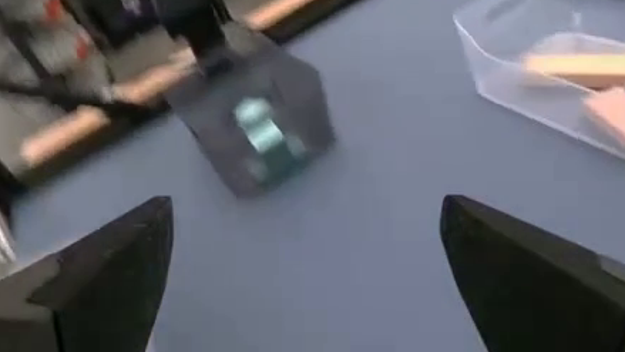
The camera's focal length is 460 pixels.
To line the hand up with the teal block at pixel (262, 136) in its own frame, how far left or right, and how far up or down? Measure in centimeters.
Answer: 1.1 cm left, 9.8 cm down
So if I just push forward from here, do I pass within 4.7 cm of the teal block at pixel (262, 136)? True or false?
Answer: False
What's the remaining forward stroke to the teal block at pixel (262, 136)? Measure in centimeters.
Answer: 31.0 cm
